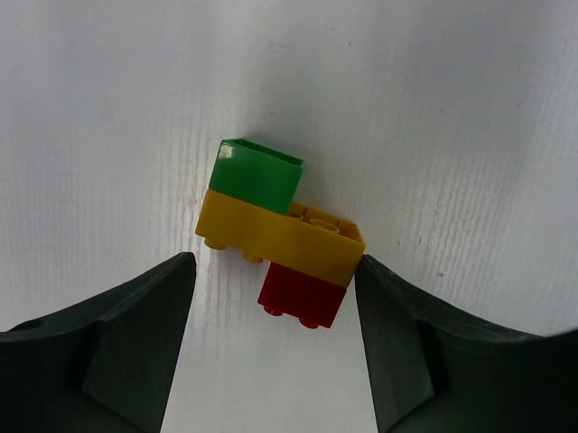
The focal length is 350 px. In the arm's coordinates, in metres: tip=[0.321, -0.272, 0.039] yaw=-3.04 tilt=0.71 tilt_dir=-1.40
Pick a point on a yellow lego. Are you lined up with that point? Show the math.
Yellow lego: pixel (310, 241)
Going straight down, the gripper lands at: (272, 262)
Error right in the picture ≈ 0.015 m
Error up in the picture ≈ 0.013 m
Picture right, in the arm's axes = (cos(yaw), sin(yaw)) = (cos(-3.04), sin(-3.04)) = (-0.995, -0.101)
Picture up, in the arm's axes = (-sin(yaw), cos(yaw)) = (0.101, -0.995)
Move = error right × picture right + error up × picture up = 0.015 × (-0.995, -0.101) + 0.013 × (0.101, -0.995) = (-0.014, -0.014) m
Target = tip + move = (0.321, -0.272) + (-0.014, -0.014) = (0.307, -0.286) m
Length of the move = √((-0.014)² + (-0.014)²) = 0.01980 m
Lined up (within 0.02 m)? 0.01980 < 0.02, so yes
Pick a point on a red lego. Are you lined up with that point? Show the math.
Red lego: pixel (292, 292)
Going straight down, the gripper lands at: (272, 262)
Error right in the picture ≈ 0.009 m
Error up in the picture ≈ -0.009 m
Picture right, in the arm's axes = (cos(yaw), sin(yaw)) = (cos(-3.04), sin(-3.04)) = (-0.995, -0.101)
Picture up, in the arm's axes = (-sin(yaw), cos(yaw)) = (0.101, -0.995)
Move = error right × picture right + error up × picture up = 0.009 × (-0.995, -0.101) + (-0.009) × (0.101, -0.995) = (-0.010, 0.008) m
Target = tip + move = (0.321, -0.272) + (-0.010, 0.008) = (0.311, -0.264) m
Length of the move = √((-0.010)² + 0.008²) = 0.013 m
Lined up (within 0.02 m)? 0.013 < 0.02, so yes
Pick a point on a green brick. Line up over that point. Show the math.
Green brick: pixel (254, 173)
Going straight down, the gripper lands at: (272, 262)
Error right in the picture ≈ -0.005 m
Error up in the picture ≈ 0.038 m
Picture right, in the arm's axes = (cos(yaw), sin(yaw)) = (cos(-3.04), sin(-3.04)) = (-0.995, -0.101)
Picture up, in the arm's axes = (-sin(yaw), cos(yaw)) = (0.101, -0.995)
Move = error right × picture right + error up × picture up = -0.005 × (-0.995, -0.101) + 0.038 × (0.101, -0.995) = (0.009, -0.037) m
Target = tip + move = (0.321, -0.272) + (0.009, -0.037) = (0.330, -0.309) m
Length of the move = √(0.009² + (-0.037)²) = 0.038 m
Lined up to begin with (within 0.02 m)? 0.038 ≥ 0.02, so no
